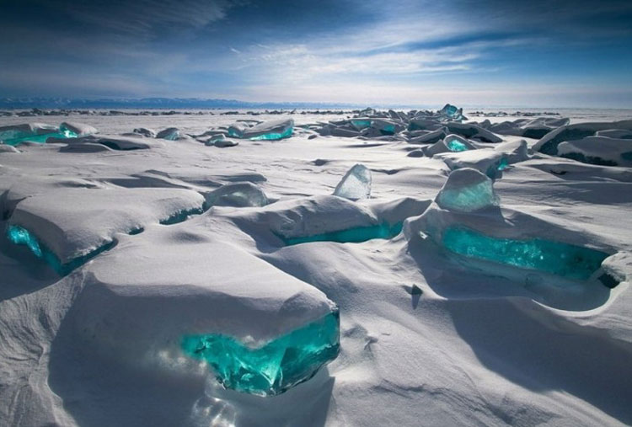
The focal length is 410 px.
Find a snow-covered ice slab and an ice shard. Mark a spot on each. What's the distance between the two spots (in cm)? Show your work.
Snow-covered ice slab: at (206, 312), depth: about 150.5 cm
Ice shard: at (526, 253), depth: about 227.1 cm
Gap across the image: about 158.2 cm
Depth gap = 227.1 - 150.5 = 76.6 cm
Straight-line distance = sqrt(gap across the image^2 + depth gap^2) = sqrt(158.2^2 + 76.6^2) = 175.8 cm
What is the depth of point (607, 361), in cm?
157.5
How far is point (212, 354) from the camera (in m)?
1.494
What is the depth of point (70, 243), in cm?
192.5
